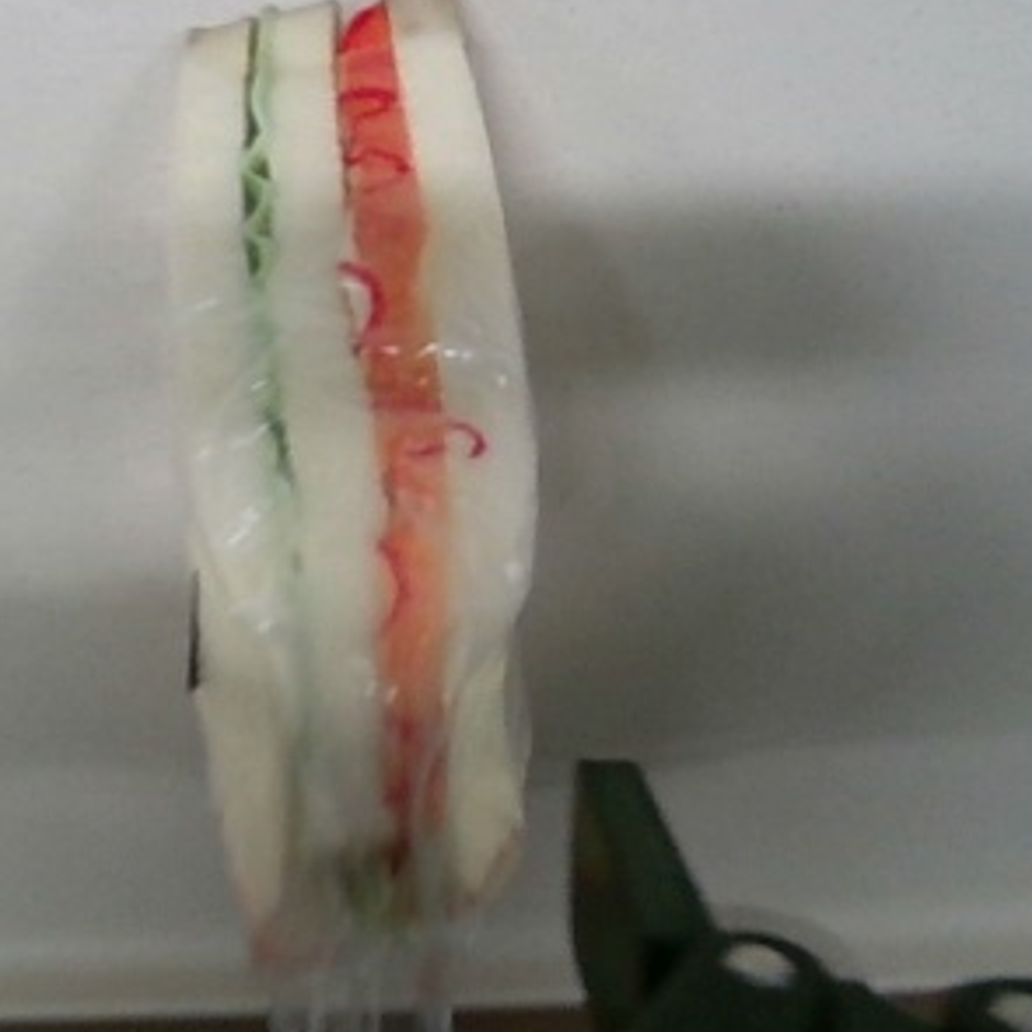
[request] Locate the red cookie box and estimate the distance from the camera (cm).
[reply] I don't see any red cookie box in this image.
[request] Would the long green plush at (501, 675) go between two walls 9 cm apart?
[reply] This image doesn't seem to have a long green plush in it.
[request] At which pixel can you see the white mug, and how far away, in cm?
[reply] I don't see the white mug anywhere in the frame.
